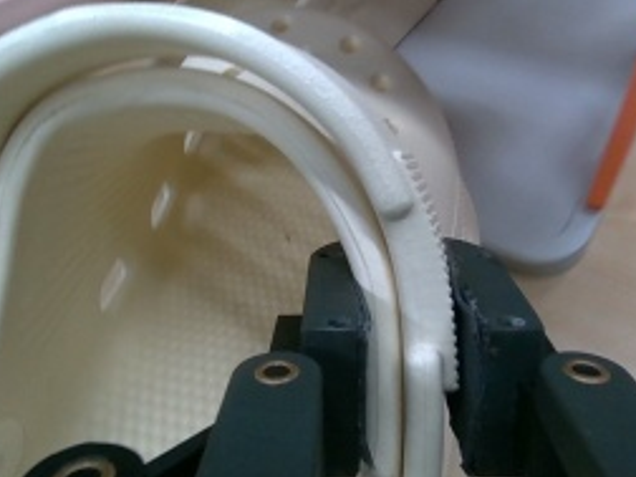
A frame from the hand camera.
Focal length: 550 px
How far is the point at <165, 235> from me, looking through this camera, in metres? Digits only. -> 0.175
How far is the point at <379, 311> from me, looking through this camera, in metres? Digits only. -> 0.086
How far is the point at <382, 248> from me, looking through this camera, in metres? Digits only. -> 0.089
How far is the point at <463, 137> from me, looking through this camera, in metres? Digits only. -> 0.252
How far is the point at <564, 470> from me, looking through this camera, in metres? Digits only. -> 0.064
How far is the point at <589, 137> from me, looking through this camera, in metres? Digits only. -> 0.233
